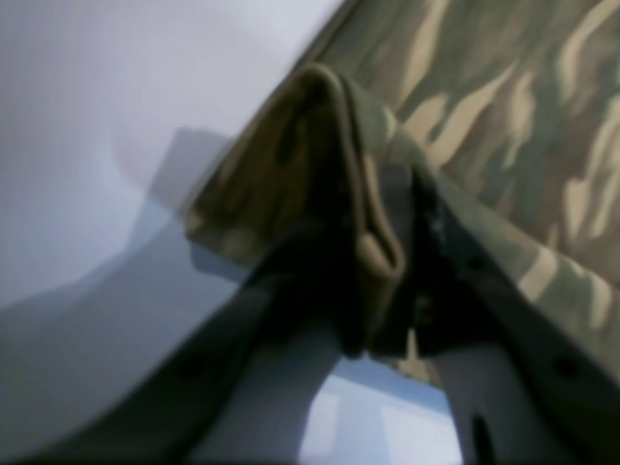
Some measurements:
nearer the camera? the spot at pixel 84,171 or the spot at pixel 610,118 The spot at pixel 84,171 sits closer.
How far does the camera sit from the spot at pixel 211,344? It's roughly 7.1 cm from the lens.
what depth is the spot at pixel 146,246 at The spot at pixel 146,246 sits about 15.4 cm away.
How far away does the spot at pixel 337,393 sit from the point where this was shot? Somewhere near 16.3 cm.
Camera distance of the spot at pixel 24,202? The spot at pixel 24,202 sits about 14.8 cm away.
